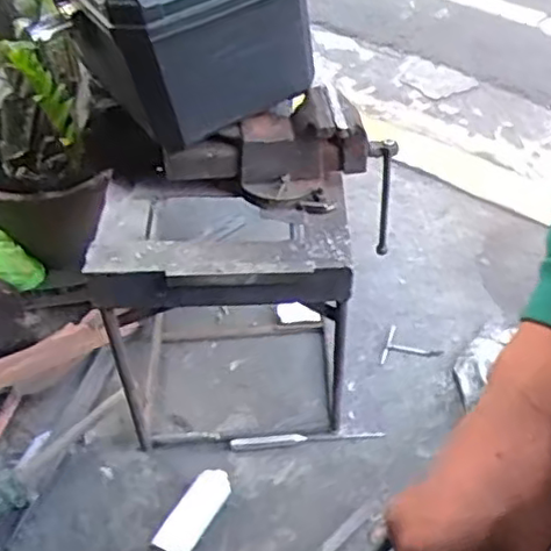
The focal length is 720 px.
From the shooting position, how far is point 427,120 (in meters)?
2.347

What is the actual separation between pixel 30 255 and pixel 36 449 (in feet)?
1.596

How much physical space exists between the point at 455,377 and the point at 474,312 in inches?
8.30

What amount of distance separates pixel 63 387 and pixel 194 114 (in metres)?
0.722

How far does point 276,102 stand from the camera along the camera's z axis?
1219 mm

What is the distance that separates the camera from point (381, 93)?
2.462m

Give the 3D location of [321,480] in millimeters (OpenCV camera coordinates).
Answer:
(93, 394, 1400)

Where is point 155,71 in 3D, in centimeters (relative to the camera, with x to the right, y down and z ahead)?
(-15.9, -28.2, 104.3)

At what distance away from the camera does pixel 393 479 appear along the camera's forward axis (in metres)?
1.345

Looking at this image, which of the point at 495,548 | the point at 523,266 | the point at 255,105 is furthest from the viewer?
the point at 523,266

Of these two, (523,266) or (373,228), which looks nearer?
(523,266)

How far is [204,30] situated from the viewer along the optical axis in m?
1.023

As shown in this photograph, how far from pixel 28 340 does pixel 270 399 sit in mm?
537

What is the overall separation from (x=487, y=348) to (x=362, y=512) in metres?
0.491

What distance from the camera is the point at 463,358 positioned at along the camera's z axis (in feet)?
5.132

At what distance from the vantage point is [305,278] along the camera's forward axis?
1.143 meters

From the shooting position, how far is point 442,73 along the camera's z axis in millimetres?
2512

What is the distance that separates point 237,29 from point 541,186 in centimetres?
137.7

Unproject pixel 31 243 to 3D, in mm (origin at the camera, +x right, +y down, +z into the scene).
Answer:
(-521, -72, 1721)

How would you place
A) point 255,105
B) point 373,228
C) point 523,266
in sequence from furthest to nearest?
point 373,228 > point 523,266 > point 255,105

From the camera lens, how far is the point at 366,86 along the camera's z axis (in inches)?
98.33

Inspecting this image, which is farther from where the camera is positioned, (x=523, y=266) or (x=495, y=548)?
(x=523, y=266)

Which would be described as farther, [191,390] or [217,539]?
[191,390]
